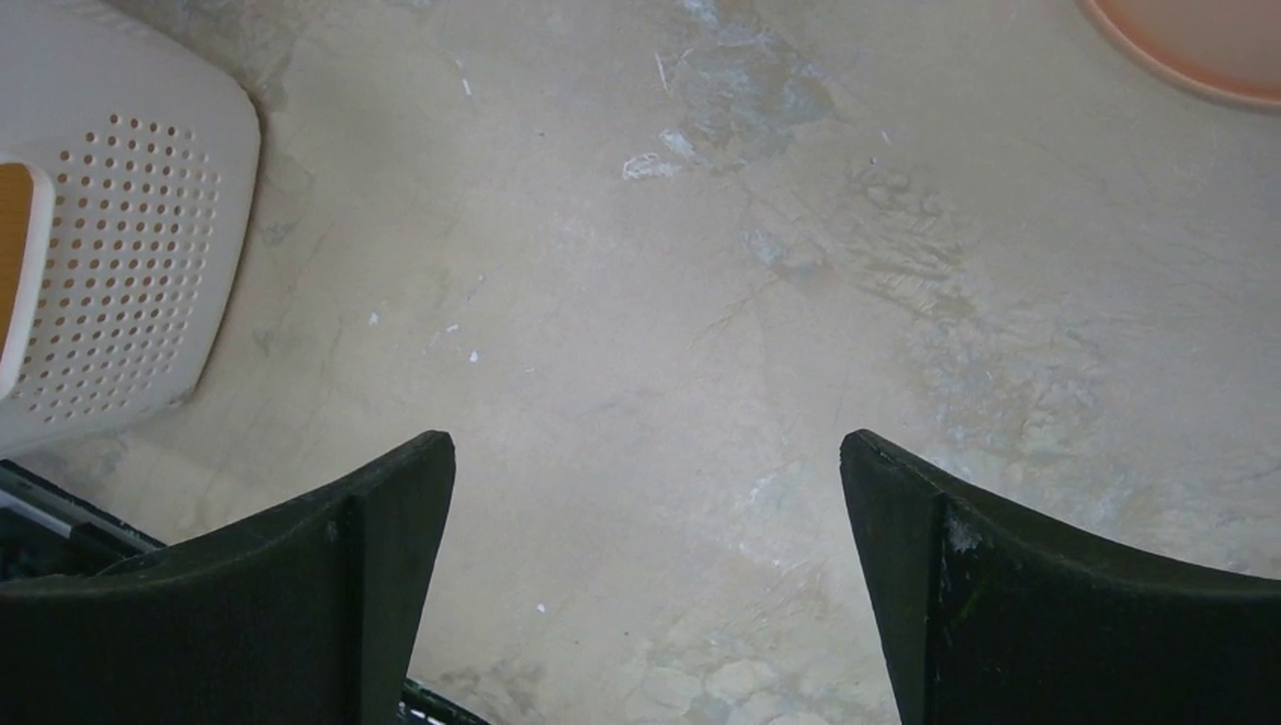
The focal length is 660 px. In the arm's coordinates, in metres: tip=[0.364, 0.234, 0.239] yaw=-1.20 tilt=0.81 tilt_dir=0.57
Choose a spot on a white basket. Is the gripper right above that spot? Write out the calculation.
White basket: pixel (126, 117)
Going straight down, the gripper lands at: (735, 359)
Gap right in the image ≈ -0.286 m
Gap up in the image ≈ 0.124 m
Image right, in the arm's axes = (cos(yaw), sin(yaw)) = (cos(-1.20), sin(-1.20)) = (0.362, -0.932)
Image up, in the arm's axes = (-sin(yaw), cos(yaw)) = (0.932, 0.362)
Move = gap right × image right + gap up × image up = -0.286 × (0.362, -0.932) + 0.124 × (0.932, 0.362) = (0.012, 0.311) m
Target = tip + move = (0.364, 0.234) + (0.012, 0.311) = (0.376, 0.545) m
Length of the move = √(0.012² + 0.311²) = 0.311 m
Lined up (within 0.02 m)? 0.311 ≥ 0.02, so no
